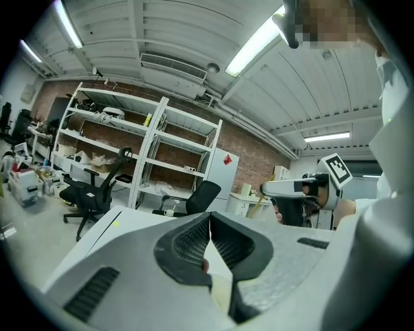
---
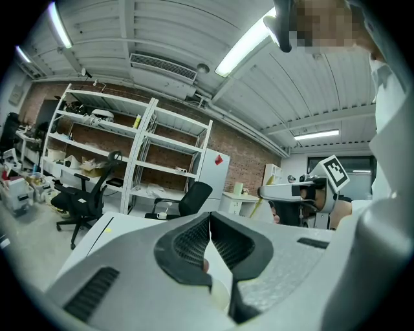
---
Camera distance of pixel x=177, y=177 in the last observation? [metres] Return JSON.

{"estimate_m": 2.02}

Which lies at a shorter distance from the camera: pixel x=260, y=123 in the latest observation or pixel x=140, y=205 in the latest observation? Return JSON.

{"estimate": "pixel x=140, y=205 in the latest observation"}

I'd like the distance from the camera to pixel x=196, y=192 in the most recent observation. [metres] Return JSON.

{"estimate_m": 1.10}

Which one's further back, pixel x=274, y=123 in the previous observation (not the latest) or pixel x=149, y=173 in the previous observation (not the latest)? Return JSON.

{"estimate": "pixel x=274, y=123 in the previous observation (not the latest)"}

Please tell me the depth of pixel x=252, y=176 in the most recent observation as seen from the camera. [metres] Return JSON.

{"estimate_m": 3.04}

